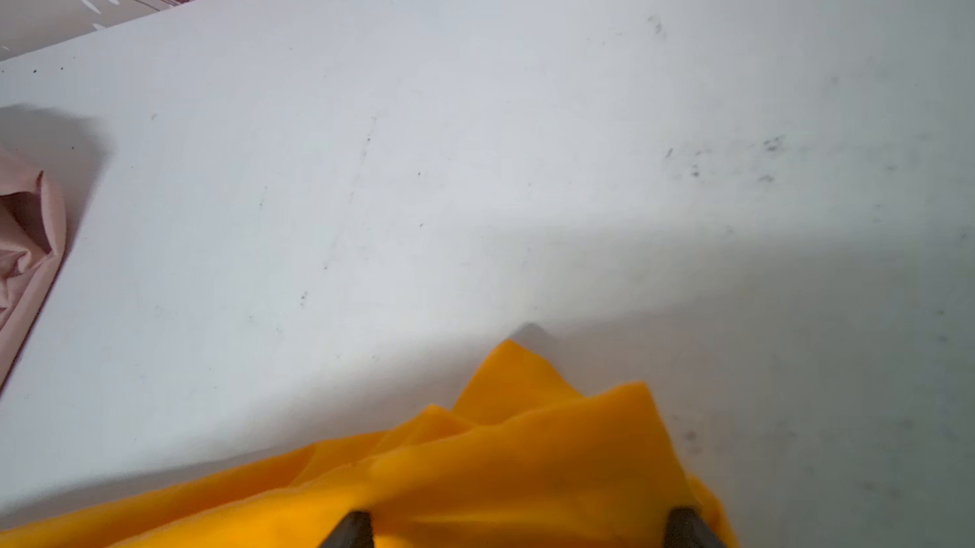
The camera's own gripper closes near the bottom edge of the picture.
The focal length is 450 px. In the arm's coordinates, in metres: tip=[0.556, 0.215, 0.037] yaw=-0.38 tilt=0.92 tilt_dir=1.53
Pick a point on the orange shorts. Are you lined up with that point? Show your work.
Orange shorts: at (438, 539)
Spot straight below the gripper: (549, 520)
Error right in the image ≈ -0.019 m
Error up in the image ≈ -0.002 m
Image right, in the arm's axes = (cos(yaw), sin(yaw)) = (cos(-0.38), sin(-0.38)) = (0.929, -0.371)
Image up, in the arm's axes = (-sin(yaw), cos(yaw)) = (0.371, 0.929)
Move = error right * image right + error up * image up = -0.019 * (0.929, -0.371) + (-0.002) * (0.371, 0.929) = (-0.018, 0.005) m
Goal = tip + move = (0.556, 0.215) + (-0.018, 0.005) = (0.538, 0.220) m
Distance to move = sqrt((-0.018)^2 + 0.005^2) = 0.019 m
Lined up (within 0.02 m)? 0.019 < 0.02, so yes
